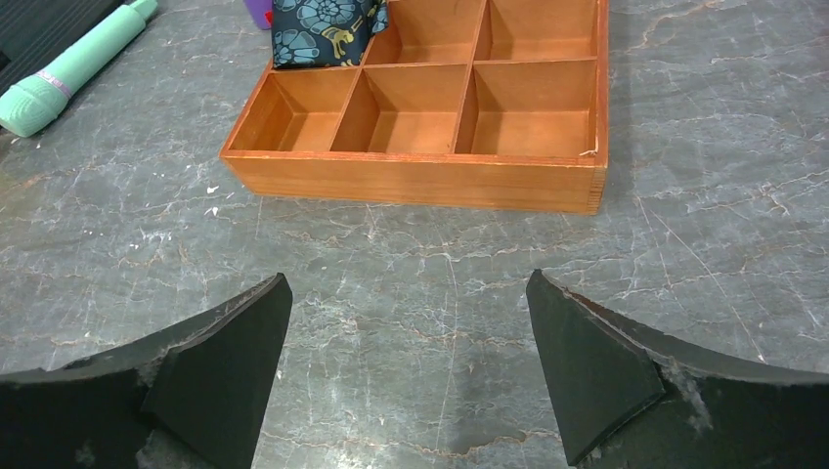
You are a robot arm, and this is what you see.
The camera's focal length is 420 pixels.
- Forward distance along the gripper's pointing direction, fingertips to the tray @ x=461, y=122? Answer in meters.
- About 0.149 meters.
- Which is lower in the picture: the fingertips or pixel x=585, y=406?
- Pixel x=585, y=406.
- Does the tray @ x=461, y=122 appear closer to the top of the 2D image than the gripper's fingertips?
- Yes.
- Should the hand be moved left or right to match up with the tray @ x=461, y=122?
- Right.
